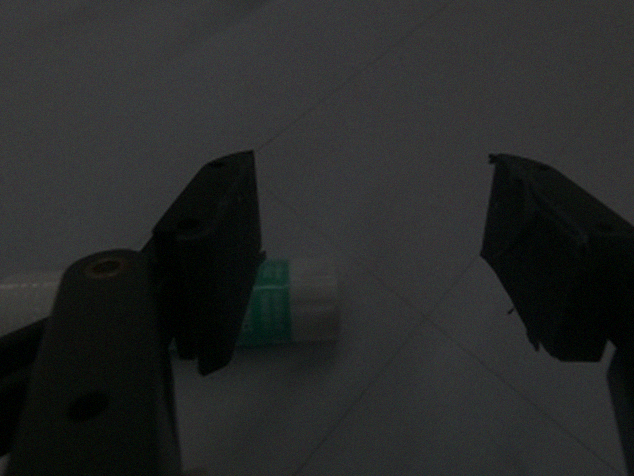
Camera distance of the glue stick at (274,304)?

Approximately 12.9 centimeters.

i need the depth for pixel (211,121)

19.5 centimeters.

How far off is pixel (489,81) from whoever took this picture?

It's about 20.3 centimeters away.

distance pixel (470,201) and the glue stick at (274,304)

Approximately 8.8 centimeters.

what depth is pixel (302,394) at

13.8 centimeters from the camera.

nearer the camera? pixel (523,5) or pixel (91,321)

The closer one is pixel (91,321).

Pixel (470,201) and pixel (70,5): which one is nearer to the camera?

Pretty sure it's pixel (470,201).

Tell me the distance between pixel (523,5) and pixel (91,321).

Roughly 25.2 centimeters in a straight line.

